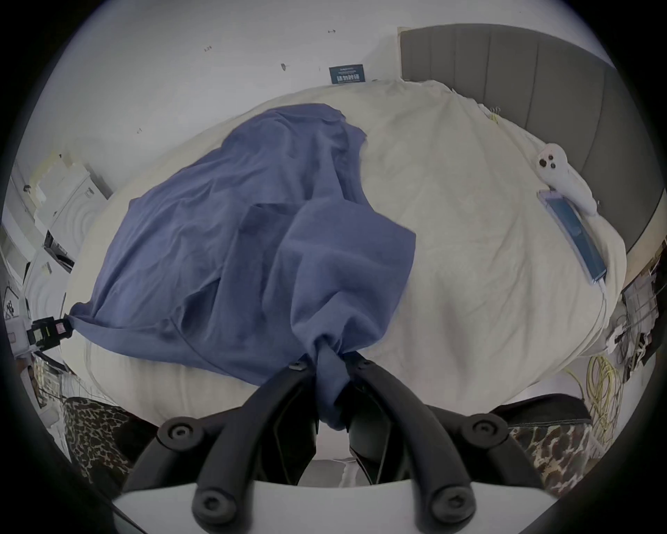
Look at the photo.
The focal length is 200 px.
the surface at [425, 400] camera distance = 11 centimeters
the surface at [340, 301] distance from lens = 12 centimeters
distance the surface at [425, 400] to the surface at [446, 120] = 43 centimeters
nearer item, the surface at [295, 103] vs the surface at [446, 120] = the surface at [446, 120]
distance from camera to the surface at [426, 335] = 13 centimeters
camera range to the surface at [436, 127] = 26 centimeters
